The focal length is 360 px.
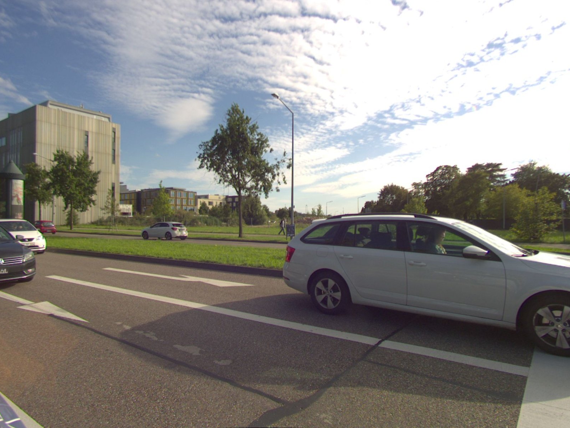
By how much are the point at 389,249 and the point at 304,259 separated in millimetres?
1321

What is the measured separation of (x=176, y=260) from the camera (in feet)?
35.8

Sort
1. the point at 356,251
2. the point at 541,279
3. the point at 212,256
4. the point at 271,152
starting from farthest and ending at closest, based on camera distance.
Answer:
the point at 271,152, the point at 212,256, the point at 356,251, the point at 541,279

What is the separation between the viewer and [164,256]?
1140 cm

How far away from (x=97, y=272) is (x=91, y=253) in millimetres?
4809

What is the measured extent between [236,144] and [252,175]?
2833 millimetres

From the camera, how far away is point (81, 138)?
7521cm

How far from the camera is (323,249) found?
5380 mm

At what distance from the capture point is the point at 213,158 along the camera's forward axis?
28.8m

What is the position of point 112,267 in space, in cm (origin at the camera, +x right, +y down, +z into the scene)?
(-534, 160, 1069)

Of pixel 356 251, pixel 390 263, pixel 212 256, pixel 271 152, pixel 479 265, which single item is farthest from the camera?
pixel 271 152

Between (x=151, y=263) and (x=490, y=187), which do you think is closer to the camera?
(x=151, y=263)

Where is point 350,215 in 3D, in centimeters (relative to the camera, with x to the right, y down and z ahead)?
(98, 3, 544)

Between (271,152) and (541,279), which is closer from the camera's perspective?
(541,279)

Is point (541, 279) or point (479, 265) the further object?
point (479, 265)

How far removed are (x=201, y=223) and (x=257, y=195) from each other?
158 feet

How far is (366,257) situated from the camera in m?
4.97

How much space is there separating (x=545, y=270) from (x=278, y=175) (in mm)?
26323

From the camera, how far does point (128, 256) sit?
485 inches

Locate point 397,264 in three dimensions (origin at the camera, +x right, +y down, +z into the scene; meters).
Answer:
(1.44, 0.63, 4.67)

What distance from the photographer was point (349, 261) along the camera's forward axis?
510 cm

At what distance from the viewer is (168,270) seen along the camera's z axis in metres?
9.77

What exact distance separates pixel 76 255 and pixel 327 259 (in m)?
12.7
